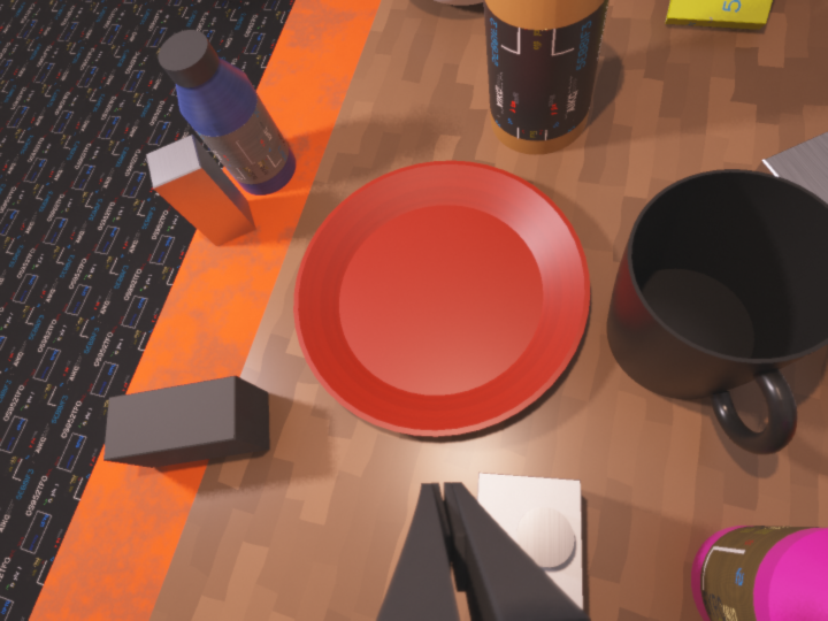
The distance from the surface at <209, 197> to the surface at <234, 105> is 59 millimeters.
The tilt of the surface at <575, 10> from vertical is 0 degrees.
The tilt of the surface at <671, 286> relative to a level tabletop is 0 degrees.
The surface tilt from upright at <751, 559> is 0 degrees.
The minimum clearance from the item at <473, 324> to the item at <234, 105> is 58 millimeters.
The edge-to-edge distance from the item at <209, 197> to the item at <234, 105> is 6 millimeters.
